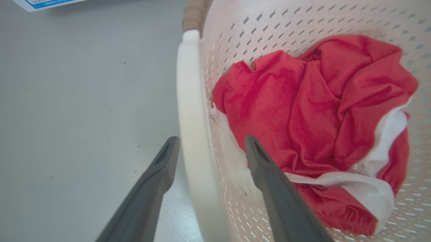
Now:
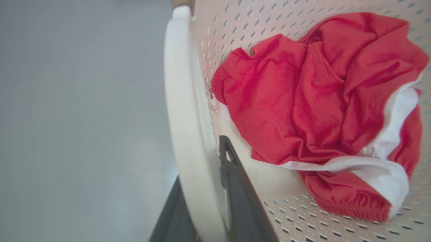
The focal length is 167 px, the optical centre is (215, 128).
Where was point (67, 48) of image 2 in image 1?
out of view
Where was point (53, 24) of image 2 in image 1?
out of view
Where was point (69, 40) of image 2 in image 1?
out of view
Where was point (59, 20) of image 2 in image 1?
out of view
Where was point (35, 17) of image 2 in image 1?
out of view
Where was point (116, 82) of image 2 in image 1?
out of view
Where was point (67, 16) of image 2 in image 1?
out of view
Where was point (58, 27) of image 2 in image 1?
out of view
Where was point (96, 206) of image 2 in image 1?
out of view
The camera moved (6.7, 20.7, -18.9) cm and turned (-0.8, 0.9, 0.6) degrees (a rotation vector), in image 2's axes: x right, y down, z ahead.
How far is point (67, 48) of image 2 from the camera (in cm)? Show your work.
Match in image 1: out of view, so can't triangulate
Depth by eye ≈ 33.6 cm
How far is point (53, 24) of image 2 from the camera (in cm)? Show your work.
Match in image 1: out of view, so can't triangulate
Depth by eye ≈ 37.6 cm
